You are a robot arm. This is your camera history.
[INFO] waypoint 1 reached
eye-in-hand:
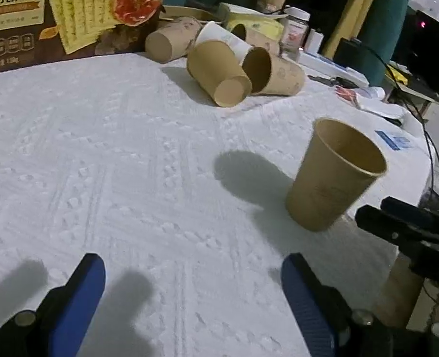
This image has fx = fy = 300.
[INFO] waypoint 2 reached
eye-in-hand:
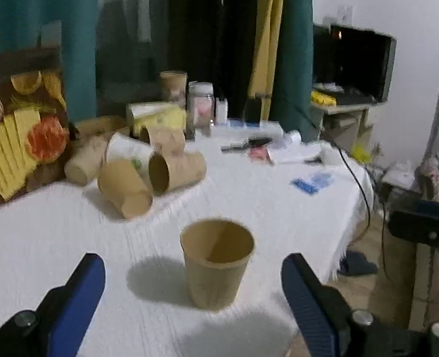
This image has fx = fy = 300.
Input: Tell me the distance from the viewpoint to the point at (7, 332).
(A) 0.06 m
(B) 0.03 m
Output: (A) 0.06 m
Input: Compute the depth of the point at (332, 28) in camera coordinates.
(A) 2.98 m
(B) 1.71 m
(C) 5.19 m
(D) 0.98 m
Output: (B) 1.71 m
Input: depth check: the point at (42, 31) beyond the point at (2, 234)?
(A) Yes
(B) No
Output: (A) Yes
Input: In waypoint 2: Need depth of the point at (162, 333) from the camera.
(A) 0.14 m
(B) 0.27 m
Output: (B) 0.27 m
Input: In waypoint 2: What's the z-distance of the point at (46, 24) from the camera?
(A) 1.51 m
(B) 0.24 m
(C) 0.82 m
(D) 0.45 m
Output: (D) 0.45 m
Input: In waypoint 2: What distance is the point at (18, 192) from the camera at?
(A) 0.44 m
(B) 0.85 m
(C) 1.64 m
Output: (A) 0.44 m
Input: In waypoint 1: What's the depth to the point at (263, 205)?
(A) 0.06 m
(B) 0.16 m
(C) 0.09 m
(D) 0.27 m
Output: (D) 0.27 m
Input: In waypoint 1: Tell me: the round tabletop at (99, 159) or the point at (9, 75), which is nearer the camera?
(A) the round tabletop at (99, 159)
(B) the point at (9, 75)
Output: (A) the round tabletop at (99, 159)
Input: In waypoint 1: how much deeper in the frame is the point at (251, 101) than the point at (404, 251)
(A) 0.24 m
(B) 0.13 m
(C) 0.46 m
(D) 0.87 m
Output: (A) 0.24 m
